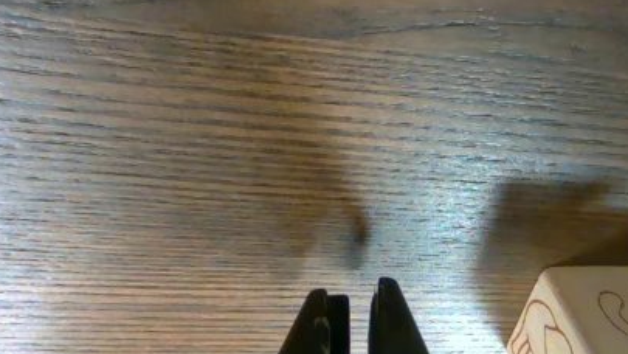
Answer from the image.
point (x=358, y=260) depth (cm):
10.3
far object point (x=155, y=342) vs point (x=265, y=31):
point (x=155, y=342)
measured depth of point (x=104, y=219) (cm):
9.3
